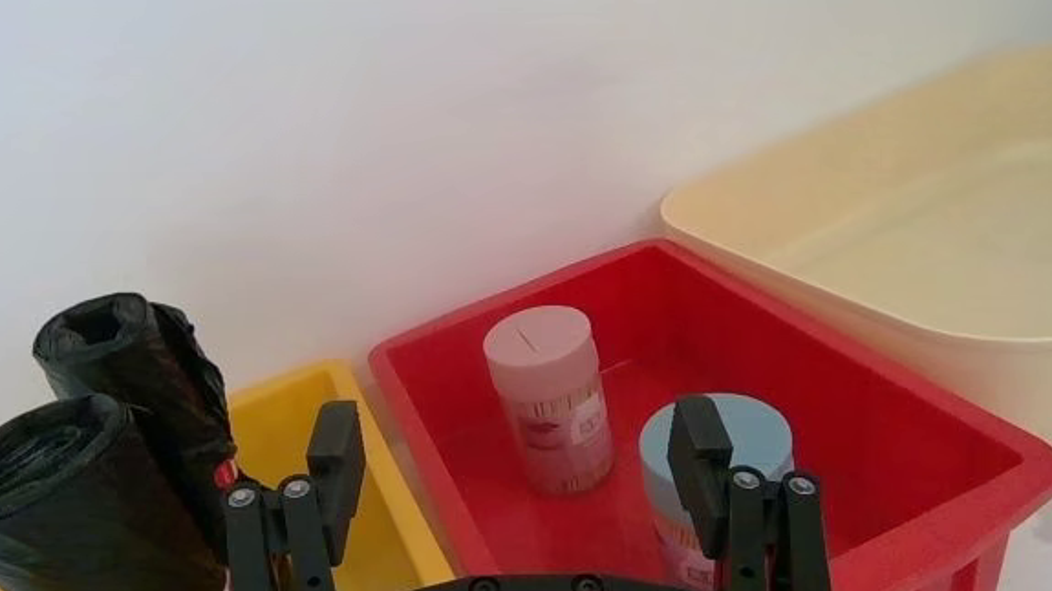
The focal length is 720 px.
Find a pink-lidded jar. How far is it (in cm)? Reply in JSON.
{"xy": [547, 399], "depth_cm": 32.1}
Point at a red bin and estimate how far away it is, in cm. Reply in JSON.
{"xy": [937, 544], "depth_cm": 20.8}
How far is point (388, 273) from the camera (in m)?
0.401
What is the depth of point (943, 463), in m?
0.254
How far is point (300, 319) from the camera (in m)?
0.387
